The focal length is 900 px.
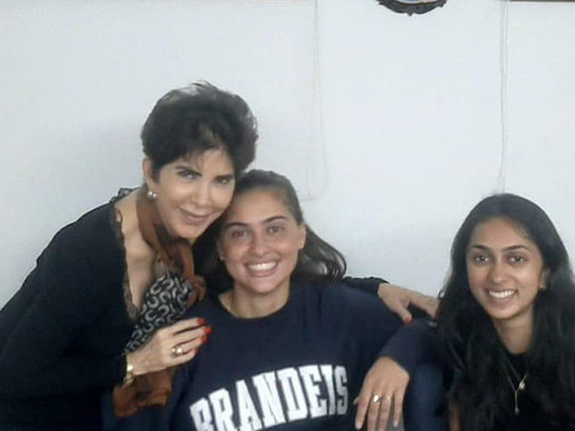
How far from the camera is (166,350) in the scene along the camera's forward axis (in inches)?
57.2

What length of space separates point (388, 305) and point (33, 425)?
62cm

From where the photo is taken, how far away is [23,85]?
1472mm

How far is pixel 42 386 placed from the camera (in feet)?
4.76

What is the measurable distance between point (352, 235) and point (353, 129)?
0.18m

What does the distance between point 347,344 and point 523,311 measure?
0.30m

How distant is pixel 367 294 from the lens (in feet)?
5.10

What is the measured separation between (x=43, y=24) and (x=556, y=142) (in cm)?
89

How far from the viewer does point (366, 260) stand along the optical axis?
159 centimetres

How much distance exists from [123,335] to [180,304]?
0.10m

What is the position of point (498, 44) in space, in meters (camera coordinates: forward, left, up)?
(1.57, -0.37, 0.30)

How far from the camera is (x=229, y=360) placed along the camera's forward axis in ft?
4.84

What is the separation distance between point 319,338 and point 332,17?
540 mm

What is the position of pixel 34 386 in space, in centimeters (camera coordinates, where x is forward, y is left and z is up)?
(145, 40, -27)

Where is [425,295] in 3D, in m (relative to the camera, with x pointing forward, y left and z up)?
(1.57, -0.24, -0.14)

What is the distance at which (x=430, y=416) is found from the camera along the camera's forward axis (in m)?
1.47

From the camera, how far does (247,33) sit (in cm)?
151

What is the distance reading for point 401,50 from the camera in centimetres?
155
